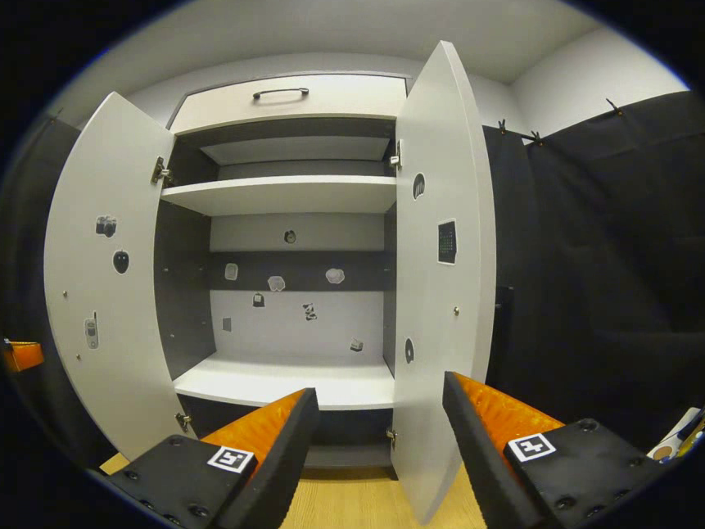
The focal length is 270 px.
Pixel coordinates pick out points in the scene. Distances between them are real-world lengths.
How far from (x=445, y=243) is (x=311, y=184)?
0.30 meters

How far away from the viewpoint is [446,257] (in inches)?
9.19

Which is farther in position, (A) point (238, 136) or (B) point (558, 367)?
(B) point (558, 367)

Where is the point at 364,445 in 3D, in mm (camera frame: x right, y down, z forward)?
(21, 519, 515)

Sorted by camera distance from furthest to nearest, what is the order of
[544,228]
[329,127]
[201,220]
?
1. [544,228]
2. [201,220]
3. [329,127]

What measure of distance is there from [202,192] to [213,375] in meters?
0.46

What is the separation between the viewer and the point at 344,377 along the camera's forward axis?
1.909 ft

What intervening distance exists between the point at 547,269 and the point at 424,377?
97.7cm

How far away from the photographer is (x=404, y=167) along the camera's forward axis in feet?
1.28

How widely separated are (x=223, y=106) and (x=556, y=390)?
1.56 m

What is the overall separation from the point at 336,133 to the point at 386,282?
44.0 centimetres

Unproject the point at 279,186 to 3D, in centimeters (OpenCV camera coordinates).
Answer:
(-13.2, -15.9, 44.1)

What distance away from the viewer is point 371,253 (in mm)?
744

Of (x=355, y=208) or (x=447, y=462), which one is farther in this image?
(x=355, y=208)

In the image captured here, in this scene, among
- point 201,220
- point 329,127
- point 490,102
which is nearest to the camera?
point 329,127

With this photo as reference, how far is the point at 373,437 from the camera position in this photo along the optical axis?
0.54 metres

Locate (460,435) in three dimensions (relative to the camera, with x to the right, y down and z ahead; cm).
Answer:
(4.8, 8.8, 8.8)

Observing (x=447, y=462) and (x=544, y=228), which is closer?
(x=447, y=462)

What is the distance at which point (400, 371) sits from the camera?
38.7 cm

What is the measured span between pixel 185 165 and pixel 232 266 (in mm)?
345

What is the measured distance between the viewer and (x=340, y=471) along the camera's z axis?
452 mm

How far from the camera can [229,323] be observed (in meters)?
0.69

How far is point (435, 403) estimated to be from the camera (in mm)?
238
